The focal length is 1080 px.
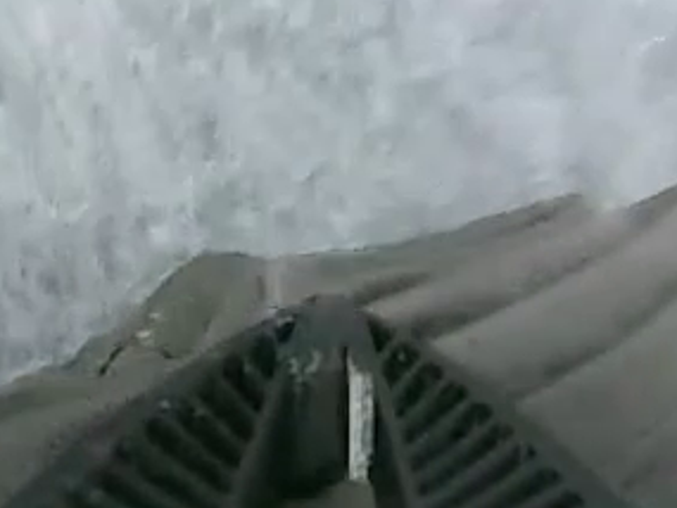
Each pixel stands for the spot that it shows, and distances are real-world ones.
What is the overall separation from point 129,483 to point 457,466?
3.0 cm

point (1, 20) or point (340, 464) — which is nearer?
point (340, 464)

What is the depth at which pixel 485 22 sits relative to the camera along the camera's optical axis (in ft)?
0.600

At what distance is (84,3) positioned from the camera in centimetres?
16.7

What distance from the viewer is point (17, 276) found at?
0.513 feet

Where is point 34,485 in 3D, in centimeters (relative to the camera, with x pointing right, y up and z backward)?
(-2.7, -2.0, -9.9)

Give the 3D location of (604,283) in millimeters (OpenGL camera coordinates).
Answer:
(40, -5, -163)

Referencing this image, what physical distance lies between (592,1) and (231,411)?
0.111m

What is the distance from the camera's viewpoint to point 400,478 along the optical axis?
4.05 inches

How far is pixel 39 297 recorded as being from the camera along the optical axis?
157 millimetres

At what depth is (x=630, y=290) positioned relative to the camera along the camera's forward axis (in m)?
0.164

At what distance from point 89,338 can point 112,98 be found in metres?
0.037

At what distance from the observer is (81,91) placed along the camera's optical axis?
0.539ft

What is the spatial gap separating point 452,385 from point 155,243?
0.063 meters

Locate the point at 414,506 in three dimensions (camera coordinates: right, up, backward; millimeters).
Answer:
(7, -22, -99)

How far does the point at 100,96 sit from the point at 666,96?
3.83 inches

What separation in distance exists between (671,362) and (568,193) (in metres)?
0.034

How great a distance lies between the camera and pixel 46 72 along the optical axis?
6.44 inches

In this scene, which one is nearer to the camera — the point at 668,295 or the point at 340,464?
the point at 340,464

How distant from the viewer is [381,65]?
0.177 m
